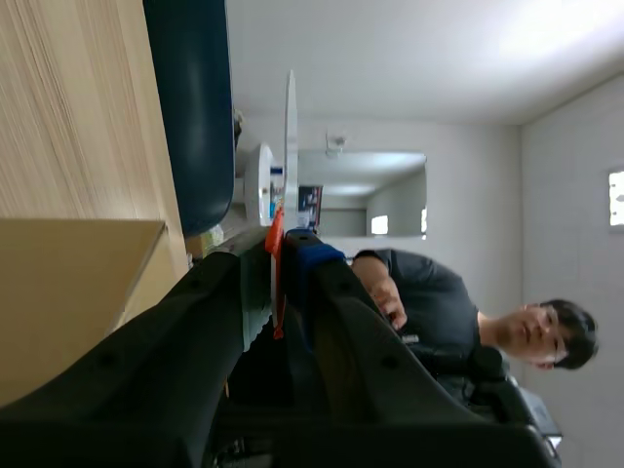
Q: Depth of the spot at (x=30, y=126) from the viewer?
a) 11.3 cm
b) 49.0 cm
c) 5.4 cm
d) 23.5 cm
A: d
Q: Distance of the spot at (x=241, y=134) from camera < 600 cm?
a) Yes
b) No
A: a
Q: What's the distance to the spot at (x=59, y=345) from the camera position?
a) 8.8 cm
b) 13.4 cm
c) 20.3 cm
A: b
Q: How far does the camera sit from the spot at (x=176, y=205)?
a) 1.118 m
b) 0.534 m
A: b
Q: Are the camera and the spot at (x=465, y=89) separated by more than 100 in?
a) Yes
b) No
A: b
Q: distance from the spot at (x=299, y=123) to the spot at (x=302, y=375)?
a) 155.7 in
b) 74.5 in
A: b
